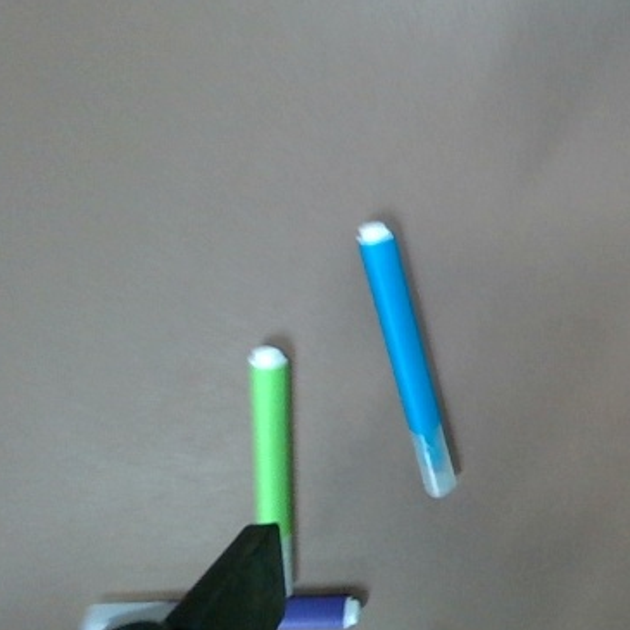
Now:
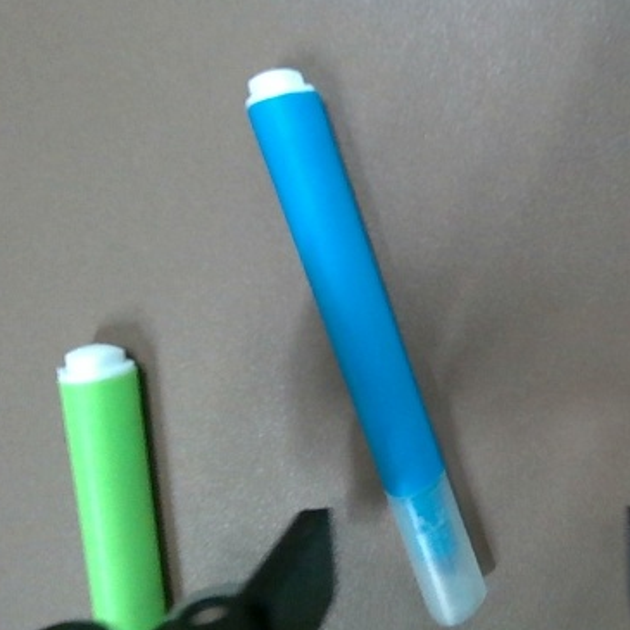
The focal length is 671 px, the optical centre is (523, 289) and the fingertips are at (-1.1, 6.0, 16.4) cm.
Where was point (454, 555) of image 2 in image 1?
[442, 463]
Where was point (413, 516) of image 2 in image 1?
[423, 442]
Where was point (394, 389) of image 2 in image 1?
[419, 383]
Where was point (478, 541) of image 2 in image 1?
[454, 458]
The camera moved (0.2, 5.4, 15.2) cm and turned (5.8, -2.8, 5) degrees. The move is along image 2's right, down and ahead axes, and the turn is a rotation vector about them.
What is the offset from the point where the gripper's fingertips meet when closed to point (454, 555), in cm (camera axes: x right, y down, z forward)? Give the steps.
Same point in image 1: (442, 463)
Lens distortion: small
Corrected for the turn = (442, 463) rotated by (-5.8, 2.8, -5) degrees = (492, 542)
Parallax in x = 492 - 454 = 38 px
Pixels from centre = 492 - 523 = -31 px
Depth = (focal length × move right - pixels from centre × move ahead) / parallax = (671 × 0.2 - (-31) × 15.2) / 38 = (134.2 - (-471.2)) / 38 = 605.4 / 38 = 15.9 cm
Right of the camera = (x - centre x) × depth / focal length = (454 - 523) × 15.9 / 671 = -1.6 cm
Down from the camera = (y - centre y) × depth / focal length = (555 - 289) × 15.9 / 671 = 6.3 cm
From the fingertips = (right, down, depth) - fingertips = (-1.6, 6.3, 15.9) - (-1.1, 6.0, 16.4) = (-0.5, 0.3, -0.5) cm
Between the fingers? yes
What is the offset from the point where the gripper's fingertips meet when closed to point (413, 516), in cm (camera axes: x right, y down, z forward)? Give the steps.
Same point in image 1: (423, 442)
Lens distortion: small
Corrected for the turn = (423, 442) rotated by (-5.8, 2.8, -5) degrees = (471, 521)
Parallax in x = 471 - 413 = 58 px
Pixels from centre = 471 - 523 = -52 px
Depth = (focal length × move right - pixels from centre × move ahead) / parallax = (671 × 0.2 - (-52) × 15.2) / 58 = (134.2 - (-790.4)) / 58 = 924.6 / 58 = 15.9 cm
Right of the camera = (x - centre x) × depth / focal length = (413 - 523) × 15.9 / 671 = -2.6 cm
Down from the camera = (y - centre y) × depth / focal length = (516 - 289) × 15.9 / 671 = 5.4 cm
From the fingertips = (right, down, depth) - fingertips = (-2.6, 5.4, 15.9) - (-1.1, 6.0, 16.4) = (-1.5, -0.6, -0.5) cm
Between the fingers? yes
